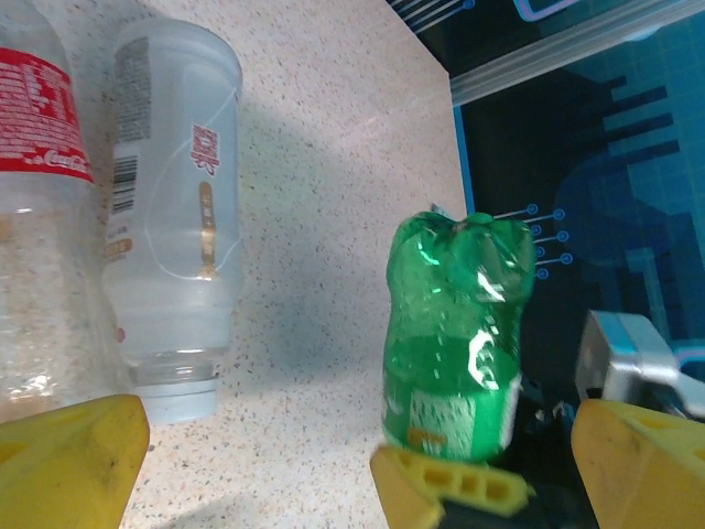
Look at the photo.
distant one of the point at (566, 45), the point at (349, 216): point at (566, 45)
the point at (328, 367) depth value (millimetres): 358
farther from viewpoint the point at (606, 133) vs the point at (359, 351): point at (606, 133)
